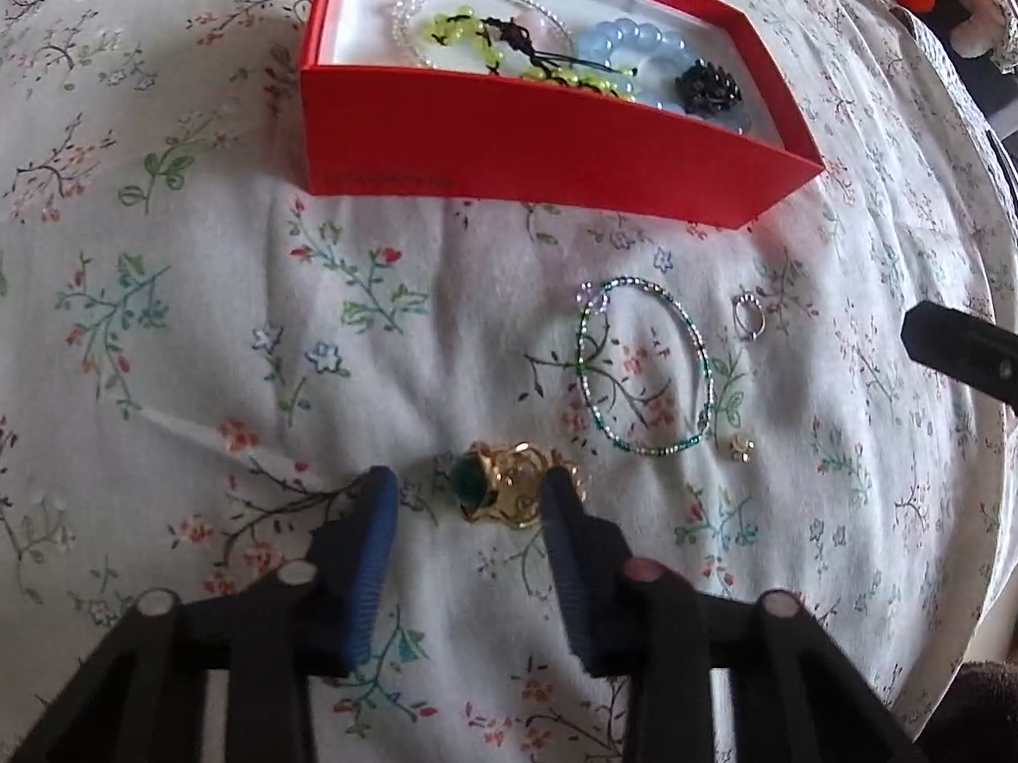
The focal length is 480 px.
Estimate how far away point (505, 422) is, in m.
0.141
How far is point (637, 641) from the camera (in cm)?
6.5
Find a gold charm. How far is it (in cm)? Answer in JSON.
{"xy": [495, 482], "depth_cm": 12.4}
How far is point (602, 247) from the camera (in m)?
0.159
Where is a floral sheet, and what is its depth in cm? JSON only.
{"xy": [136, 359], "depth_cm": 11.6}
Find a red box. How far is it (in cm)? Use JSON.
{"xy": [526, 141], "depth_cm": 12.6}
